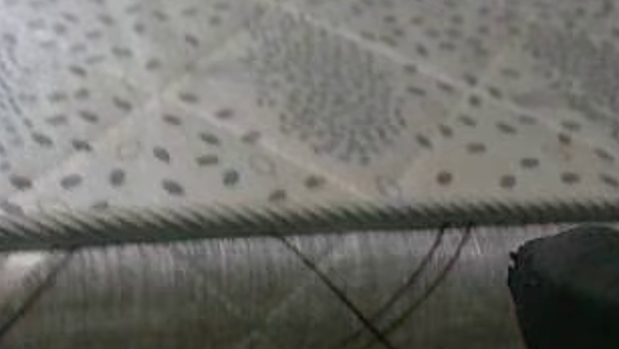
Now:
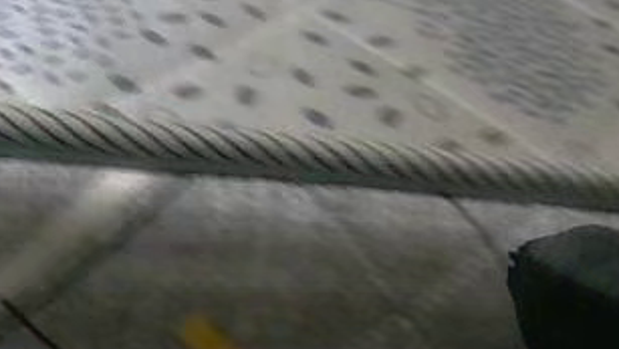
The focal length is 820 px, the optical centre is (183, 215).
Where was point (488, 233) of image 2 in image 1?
[311, 259]
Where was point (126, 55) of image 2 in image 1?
[20, 158]
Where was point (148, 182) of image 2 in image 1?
[44, 258]
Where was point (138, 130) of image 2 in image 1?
[31, 221]
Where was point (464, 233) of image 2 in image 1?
[292, 261]
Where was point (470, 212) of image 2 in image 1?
[296, 246]
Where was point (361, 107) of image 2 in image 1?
[208, 174]
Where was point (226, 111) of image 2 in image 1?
[102, 194]
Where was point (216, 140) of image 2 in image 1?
[94, 218]
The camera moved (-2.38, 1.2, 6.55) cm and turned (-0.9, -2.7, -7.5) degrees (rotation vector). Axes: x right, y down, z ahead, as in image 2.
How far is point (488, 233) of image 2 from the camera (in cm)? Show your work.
Same point in image 1: (311, 259)
Lens distortion: small
With the camera's turn undone = (311, 259) rotated by (0.9, 2.7, 7.5) degrees = (345, 265)
Shift in x = 345 − 488 = -143 px
Pixels from centre = 345 − 183 = 162 px
Depth = (focal length × move right − pixels from centre × move ahead) ÷ shift = (820 × (-2.38) − 162 × 6.55) ÷ (-143) = (-1951.6 − 1061.1) ÷ (-143) = -3012.7 ÷ (-143) = 21.1 cm
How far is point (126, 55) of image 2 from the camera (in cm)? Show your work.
Same point in image 1: (20, 158)
Lens distortion: small
With the camera's turn undone = (20, 158) rotated by (0.9, 2.7, 7.5) degrees = (69, 127)
Shift in y = 127 − 55 = 72 px
Pixels from centre = 127 − 215 = -88 px
Depth = (focal length × move down − pixels from centre × move ahead) ÷ shift = (820 × 1.2 − (-88) × 6.55) ÷ 72 = (984 − (-576.4)) ÷ 72 = 1560.4 ÷ 72 = 21.7 cm
